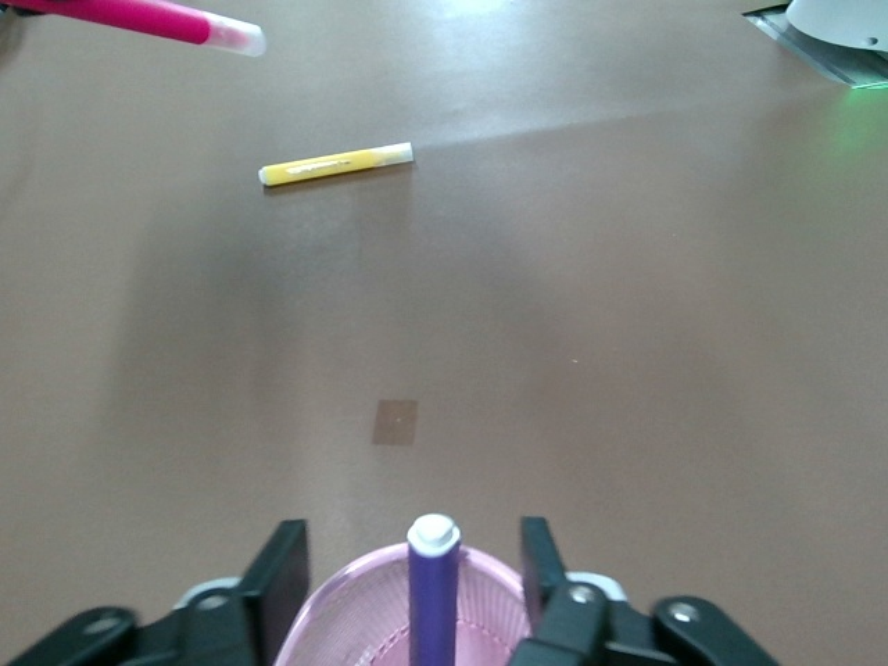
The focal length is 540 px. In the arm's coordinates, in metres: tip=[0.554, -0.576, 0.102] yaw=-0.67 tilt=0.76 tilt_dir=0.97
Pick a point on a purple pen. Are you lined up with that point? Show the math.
Purple pen: pixel (433, 590)
Going straight down, the gripper lands at: (414, 542)
Error right in the picture ≈ 0.005 m
Error up in the picture ≈ -0.015 m
Picture right, in the arm's axes = (cos(yaw), sin(yaw)) = (cos(-0.67), sin(-0.67)) = (0.784, -0.621)
Picture up, in the arm's axes = (-sin(yaw), cos(yaw)) = (0.621, 0.784)
Move = error right * picture right + error up * picture up = 0.005 * (0.784, -0.621) + (-0.015) * (0.621, 0.784) = (-0.005, -0.015) m
New position = tip + move = (0.554, -0.576) + (-0.005, -0.015) = (0.549, -0.591) m
Length of the move = sqrt((-0.005)^2 + (-0.015)^2) = 0.016 m
Lined up (within 0.02 m)? 0.016 < 0.02, so yes
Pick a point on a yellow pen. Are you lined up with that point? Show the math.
Yellow pen: pixel (336, 165)
Going straight down, the gripper lands at: (414, 542)
Error right in the picture ≈ -0.091 m
Error up in the picture ≈ 0.357 m
Picture right, in the arm's axes = (cos(yaw), sin(yaw)) = (cos(-0.67), sin(-0.67)) = (0.784, -0.621)
Picture up, in the arm's axes = (-sin(yaw), cos(yaw)) = (0.621, 0.784)
Move = error right * picture right + error up * picture up = -0.091 * (0.784, -0.621) + 0.357 * (0.621, 0.784) = (0.150, 0.336) m
New position = tip + move = (0.554, -0.576) + (0.150, 0.336) = (0.704, -0.240) m
Length of the move = sqrt(0.150^2 + 0.336^2) = 0.368 m
Lined up (within 0.02 m)? 0.368 >= 0.02, so no
